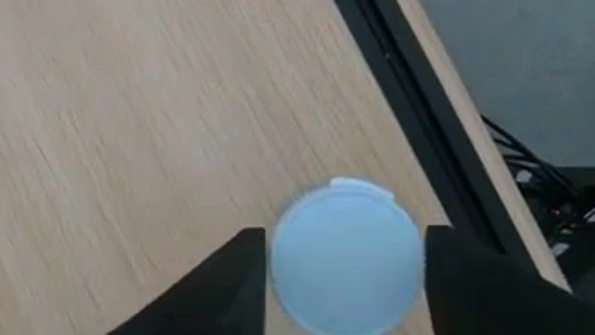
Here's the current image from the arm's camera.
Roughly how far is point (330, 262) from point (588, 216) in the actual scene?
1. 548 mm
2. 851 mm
1. 548 mm
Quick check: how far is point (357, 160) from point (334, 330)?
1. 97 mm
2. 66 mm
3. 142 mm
2. 66 mm
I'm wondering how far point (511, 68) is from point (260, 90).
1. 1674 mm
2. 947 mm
2. 947 mm
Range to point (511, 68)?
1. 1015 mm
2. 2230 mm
1. 1015 mm
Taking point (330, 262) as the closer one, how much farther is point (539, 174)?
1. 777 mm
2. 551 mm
2. 551 mm
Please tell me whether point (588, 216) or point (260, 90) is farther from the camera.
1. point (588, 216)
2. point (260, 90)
1. point (588, 216)
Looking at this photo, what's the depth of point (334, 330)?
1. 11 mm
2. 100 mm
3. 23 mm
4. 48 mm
2. 100 mm
